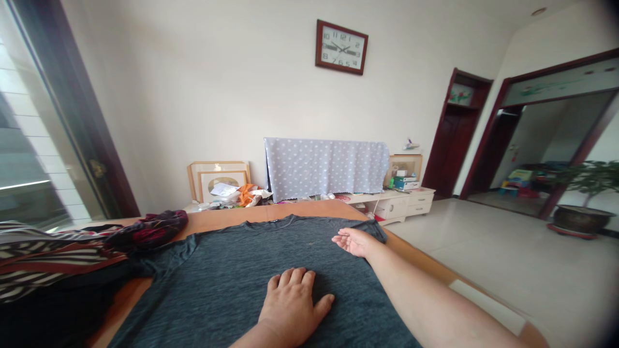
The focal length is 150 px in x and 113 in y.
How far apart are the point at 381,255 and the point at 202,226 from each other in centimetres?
66.4

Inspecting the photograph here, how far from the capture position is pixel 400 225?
2060mm

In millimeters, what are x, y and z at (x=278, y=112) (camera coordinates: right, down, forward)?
(-347, -950, 1668)

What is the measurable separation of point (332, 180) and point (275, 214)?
3.127 feet

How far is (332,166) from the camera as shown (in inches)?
59.32

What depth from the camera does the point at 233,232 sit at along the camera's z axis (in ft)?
1.917

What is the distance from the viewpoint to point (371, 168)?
5.717 ft

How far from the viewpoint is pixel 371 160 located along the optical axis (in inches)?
66.53

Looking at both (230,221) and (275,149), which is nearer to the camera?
(230,221)

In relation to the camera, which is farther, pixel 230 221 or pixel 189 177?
pixel 189 177

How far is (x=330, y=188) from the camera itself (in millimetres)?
1620

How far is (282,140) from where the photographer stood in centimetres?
129.2

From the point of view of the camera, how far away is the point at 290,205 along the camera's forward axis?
0.879 metres

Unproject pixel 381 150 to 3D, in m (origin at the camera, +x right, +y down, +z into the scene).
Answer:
(0.772, -0.412, 1.697)

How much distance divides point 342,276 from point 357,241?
0.362 feet

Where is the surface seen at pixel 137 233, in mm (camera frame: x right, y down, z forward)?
(-572, 243, 511)

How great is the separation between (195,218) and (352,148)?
141.5cm

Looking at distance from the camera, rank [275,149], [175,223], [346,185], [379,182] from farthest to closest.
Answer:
[379,182]
[346,185]
[275,149]
[175,223]

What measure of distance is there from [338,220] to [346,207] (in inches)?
7.28

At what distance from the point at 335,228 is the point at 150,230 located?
2.151ft

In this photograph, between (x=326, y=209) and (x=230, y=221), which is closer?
(x=230, y=221)

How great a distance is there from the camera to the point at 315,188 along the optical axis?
155.2 centimetres

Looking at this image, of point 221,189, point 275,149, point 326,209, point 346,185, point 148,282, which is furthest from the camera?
point 346,185
